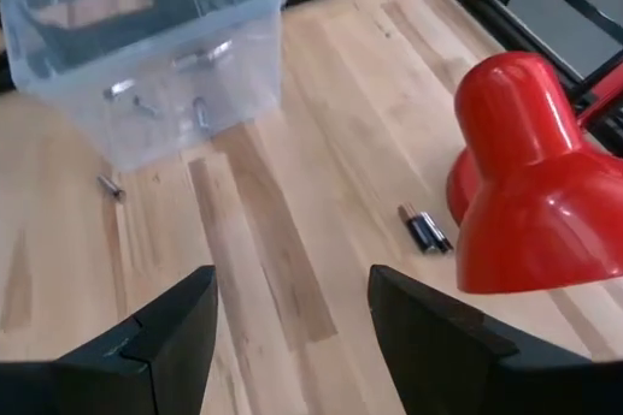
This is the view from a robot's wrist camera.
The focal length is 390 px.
**If the camera image were accidentally flipped horizontally once, which side of the gripper would the red lamp shade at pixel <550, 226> be on, left or right?
A) right
B) left**
B

**Which border of the frame, right or left, lies furthest from the red lamp shade?
A) right
B) left**
B

**If the arm drove the camera straight at either of the red lamp shade or the small dark battery at pixel <413, 220> at the same speed, which would leave more time to stop before impact?
A) the red lamp shade
B) the small dark battery**
B

